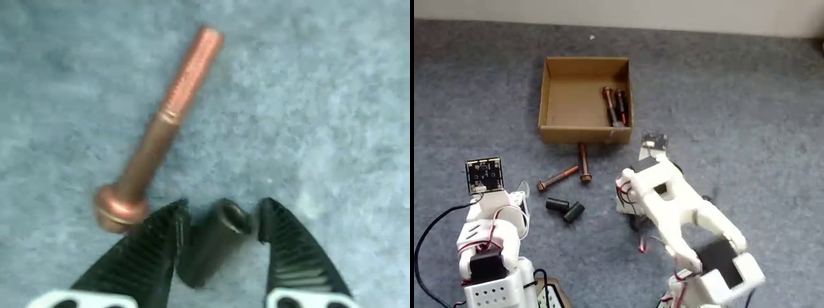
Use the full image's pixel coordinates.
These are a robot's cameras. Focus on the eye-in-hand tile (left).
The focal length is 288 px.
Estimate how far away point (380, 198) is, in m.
0.12
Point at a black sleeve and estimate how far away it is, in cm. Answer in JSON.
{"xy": [212, 247], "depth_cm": 10.8}
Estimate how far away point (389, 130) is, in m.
0.10
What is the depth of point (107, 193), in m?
0.10
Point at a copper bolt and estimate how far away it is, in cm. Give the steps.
Location: (160, 122)
Edges: (105, 230), (222, 43)
Span in pixels = sqrt((222 - 105)^2 + (230 - 43)^2) = 221 px
Real span: about 7.3 cm
Distance from the camera = focal length * real span / span in pixels = 288 * 7.3 / 221 = 9.5 cm
